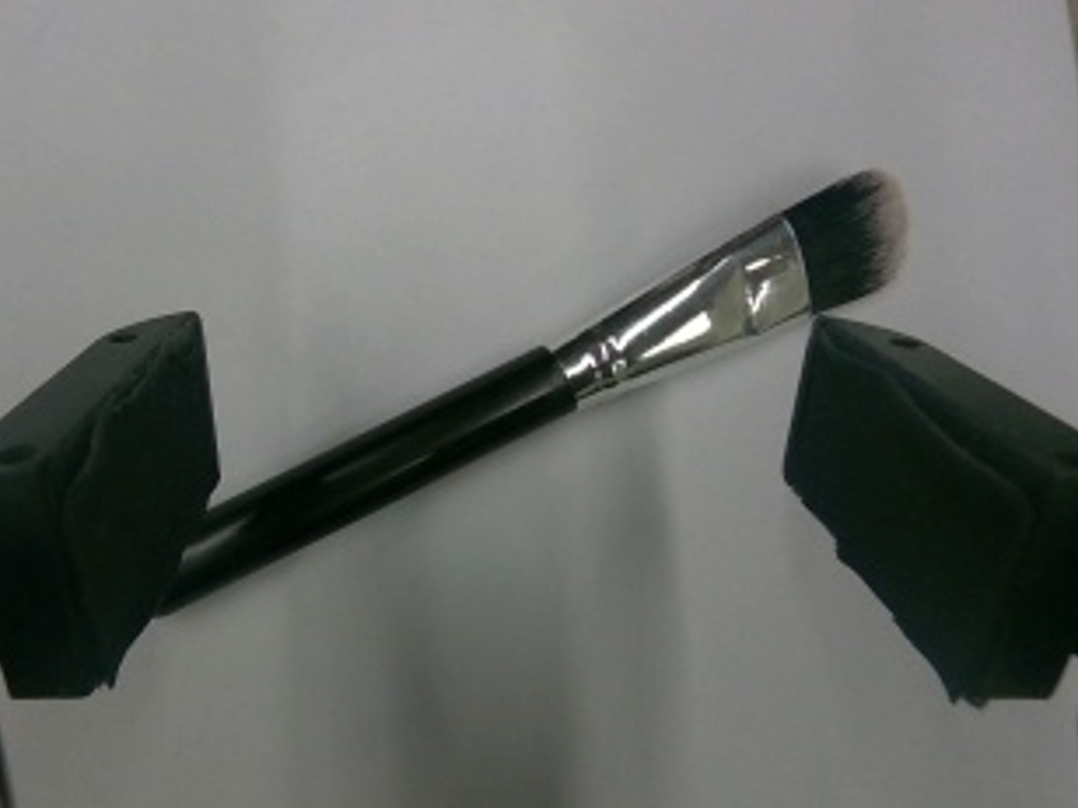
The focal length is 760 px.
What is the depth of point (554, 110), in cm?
13.3
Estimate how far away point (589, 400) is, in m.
0.123
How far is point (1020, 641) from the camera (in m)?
0.070
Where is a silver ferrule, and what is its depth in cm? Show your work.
Pixel: (733, 295)
Edges: (569, 376), (801, 260)
Size in pixels = sqrt((801 - 569)**2 + (376 - 260)**2) = 259 px
Real size ~ 4.4 cm
Distance from the camera = focal length * real size / size in pixels = 760 * 4.4 / 259 = 12.9 cm
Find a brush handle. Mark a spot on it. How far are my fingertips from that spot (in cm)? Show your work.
Where the fingertips would meet: at (518, 402), depth ~ 11.2 cm
Brush handle: at (334, 487), depth ~ 11.7 cm
Forward = object depth - fingertip depth = 11.7 - 11.2 = 0.5 cm
Right of the fingertips ~ -2.8 cm
Down from the fingertips ~ 1.3 cm
Distance = sqrt(forward**2 + right**2 + down**2) = sqrt(0.5**2 + (-2.8)**2 + 1.3**2) = 3.1 cm
